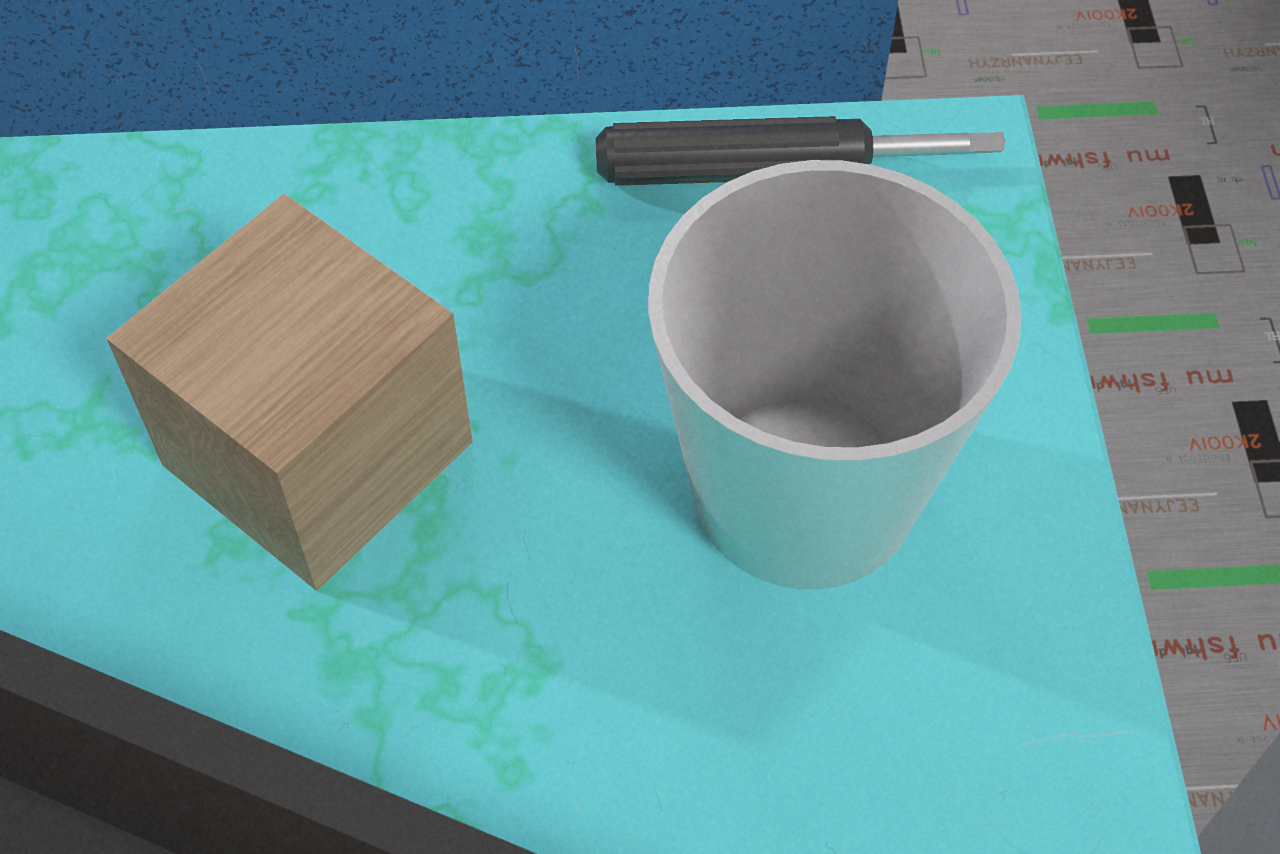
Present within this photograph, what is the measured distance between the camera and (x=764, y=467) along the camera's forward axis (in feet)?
1.20

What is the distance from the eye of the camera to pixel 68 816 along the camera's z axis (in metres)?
0.40

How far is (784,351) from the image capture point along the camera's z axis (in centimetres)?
43.9

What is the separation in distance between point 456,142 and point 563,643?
16.2 cm

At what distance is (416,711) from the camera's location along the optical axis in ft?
1.35

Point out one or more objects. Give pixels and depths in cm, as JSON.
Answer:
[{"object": "screwdriver", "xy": [757, 147], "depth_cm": 48.5}]

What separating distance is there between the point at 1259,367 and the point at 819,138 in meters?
1.19

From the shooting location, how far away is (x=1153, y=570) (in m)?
1.46

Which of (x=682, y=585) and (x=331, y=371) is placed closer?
(x=331, y=371)

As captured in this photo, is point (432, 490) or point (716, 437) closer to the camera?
point (716, 437)

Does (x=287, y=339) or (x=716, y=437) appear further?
(x=287, y=339)

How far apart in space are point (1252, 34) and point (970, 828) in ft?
5.16

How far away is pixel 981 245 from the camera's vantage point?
385mm

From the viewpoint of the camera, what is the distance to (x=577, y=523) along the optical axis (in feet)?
1.44

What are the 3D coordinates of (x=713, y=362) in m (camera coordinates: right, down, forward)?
(0.018, -0.016, 0.426)

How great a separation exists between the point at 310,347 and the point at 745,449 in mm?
105

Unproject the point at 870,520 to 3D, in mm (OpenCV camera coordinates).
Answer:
(51, 21, 389)

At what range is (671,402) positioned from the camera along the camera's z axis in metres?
0.39
